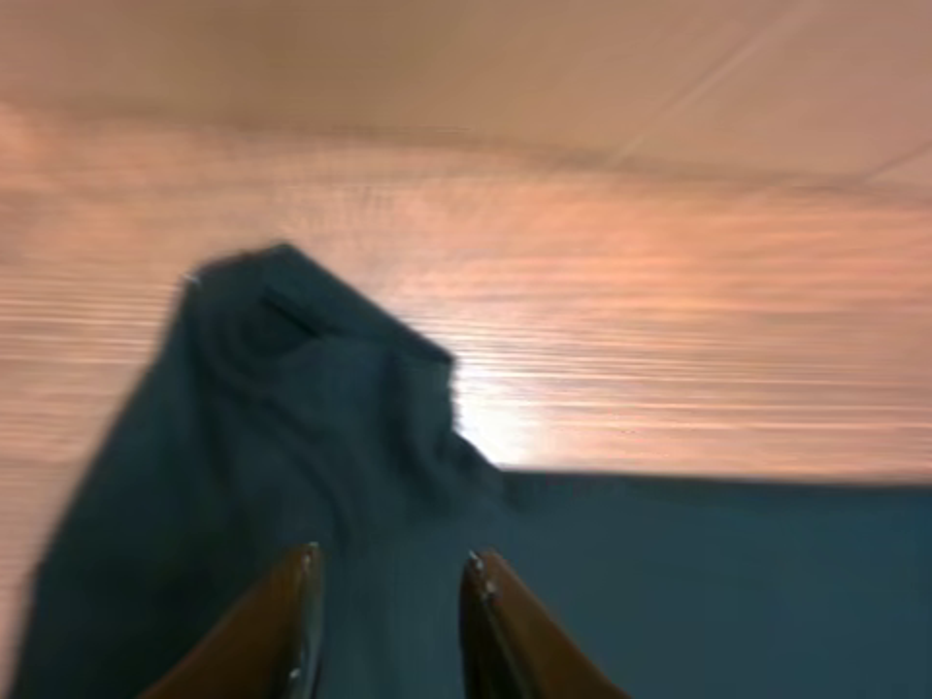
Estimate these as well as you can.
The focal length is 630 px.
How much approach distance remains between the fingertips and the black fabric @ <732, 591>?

~16.1 cm

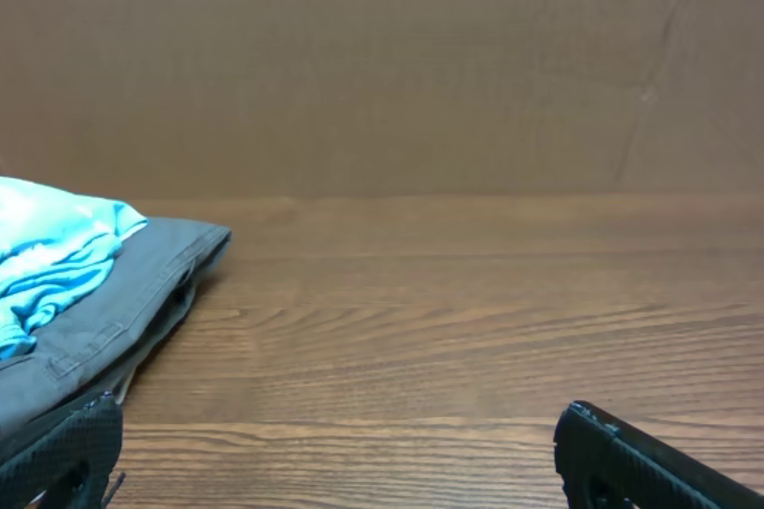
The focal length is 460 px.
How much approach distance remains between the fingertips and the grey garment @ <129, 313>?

~18.8 cm

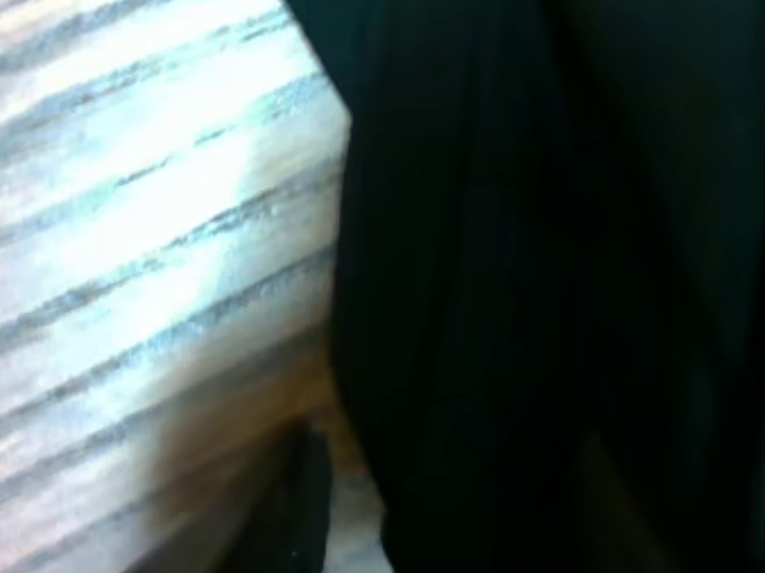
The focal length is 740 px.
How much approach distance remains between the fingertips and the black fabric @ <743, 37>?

~0.7 cm

